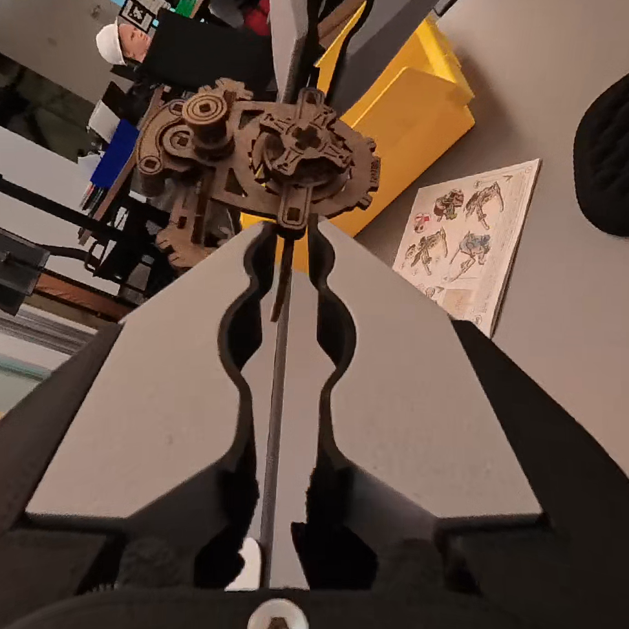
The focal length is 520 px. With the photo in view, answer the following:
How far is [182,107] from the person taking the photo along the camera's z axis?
0.506 feet

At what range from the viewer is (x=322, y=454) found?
8.3 centimetres

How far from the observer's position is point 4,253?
217.9cm

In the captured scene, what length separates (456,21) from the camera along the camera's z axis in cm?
60.9

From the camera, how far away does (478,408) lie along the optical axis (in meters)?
0.081

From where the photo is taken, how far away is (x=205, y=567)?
508 mm

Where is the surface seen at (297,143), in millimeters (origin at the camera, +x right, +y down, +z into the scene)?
(-6, -53, 155)

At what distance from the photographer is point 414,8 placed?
155mm

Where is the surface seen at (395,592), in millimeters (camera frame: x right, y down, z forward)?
(8, 29, 58)

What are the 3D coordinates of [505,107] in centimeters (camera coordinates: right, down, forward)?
(17.6, -19.5, 47.6)

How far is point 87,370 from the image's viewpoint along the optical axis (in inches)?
3.35

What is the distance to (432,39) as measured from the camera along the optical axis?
0.526m
